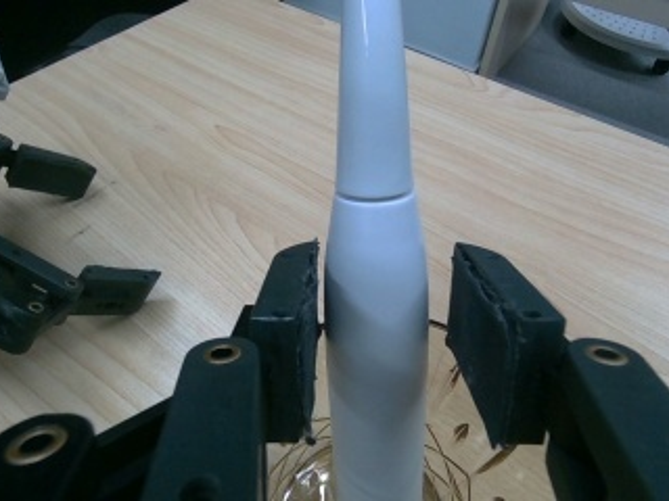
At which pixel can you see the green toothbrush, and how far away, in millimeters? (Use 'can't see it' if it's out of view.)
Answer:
can't see it
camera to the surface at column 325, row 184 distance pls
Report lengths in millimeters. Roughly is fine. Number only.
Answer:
290
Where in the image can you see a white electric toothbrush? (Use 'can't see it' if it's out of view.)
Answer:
column 375, row 209
